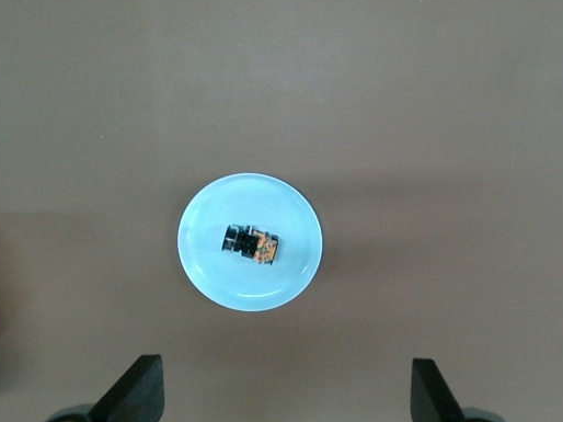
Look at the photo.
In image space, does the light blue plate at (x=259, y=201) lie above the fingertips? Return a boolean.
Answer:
True
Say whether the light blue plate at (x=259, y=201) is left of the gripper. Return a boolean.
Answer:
True
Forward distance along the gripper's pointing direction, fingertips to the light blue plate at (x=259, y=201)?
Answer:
Approximately 39.1 cm
